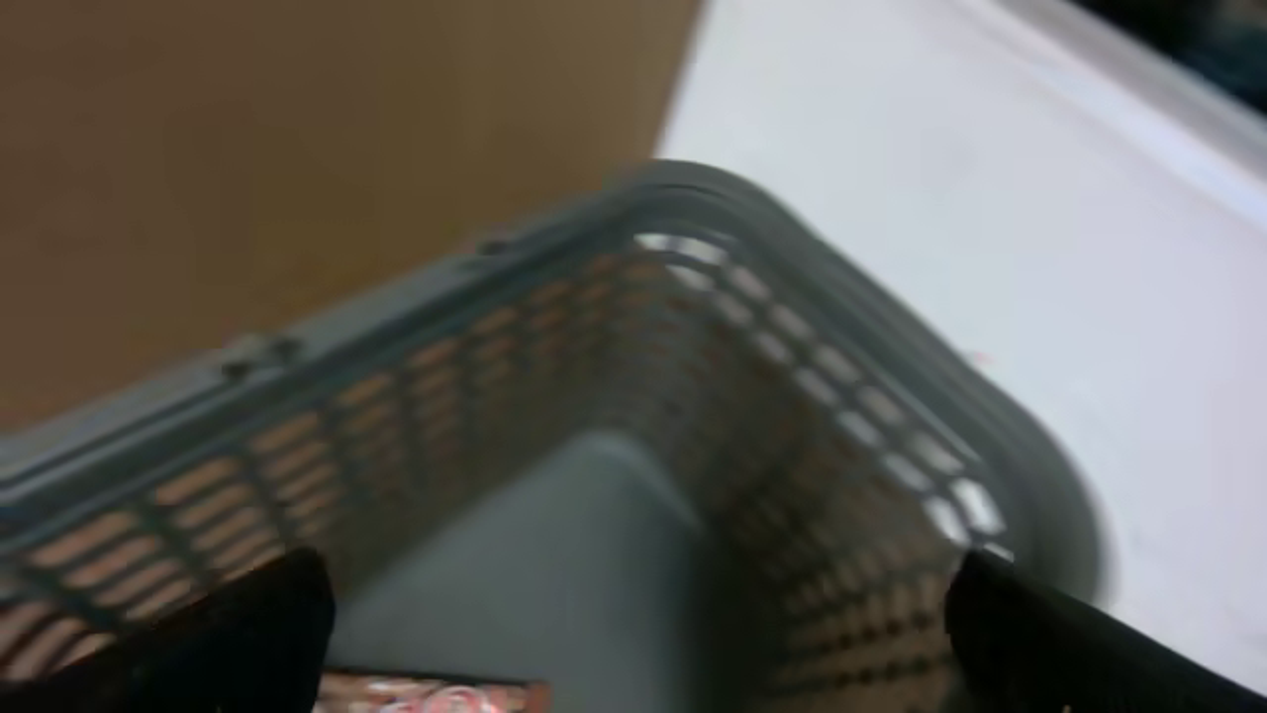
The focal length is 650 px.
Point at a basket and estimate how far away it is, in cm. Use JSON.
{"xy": [640, 464], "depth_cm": 53.5}
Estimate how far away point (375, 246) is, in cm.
38.3
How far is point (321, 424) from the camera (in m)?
0.286
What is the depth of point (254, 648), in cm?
7.7
